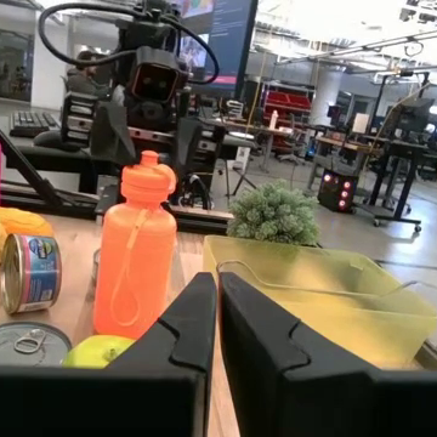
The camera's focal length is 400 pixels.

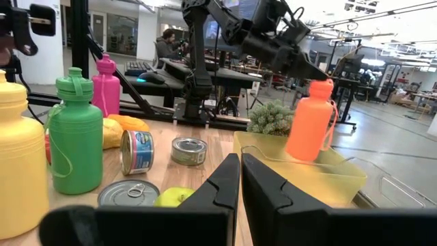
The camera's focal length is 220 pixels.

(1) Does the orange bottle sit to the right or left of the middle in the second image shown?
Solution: right
